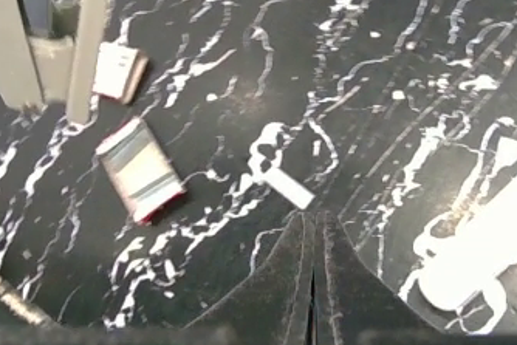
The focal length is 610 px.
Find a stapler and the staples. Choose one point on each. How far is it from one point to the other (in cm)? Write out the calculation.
Stapler: at (11, 3), depth ≈ 18.3 cm
Staples: at (290, 186), depth ≈ 40.9 cm
Offset across the image ≈ 10.1 cm
Depth offset = 40.9 − 18.3 = 22.6 cm
Distance = √(offset across the image² + depth offset²) = √(10.1² + 22.6²) = 24.8 cm
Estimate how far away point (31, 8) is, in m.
0.193
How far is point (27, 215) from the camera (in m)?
0.459
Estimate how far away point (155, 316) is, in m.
0.410
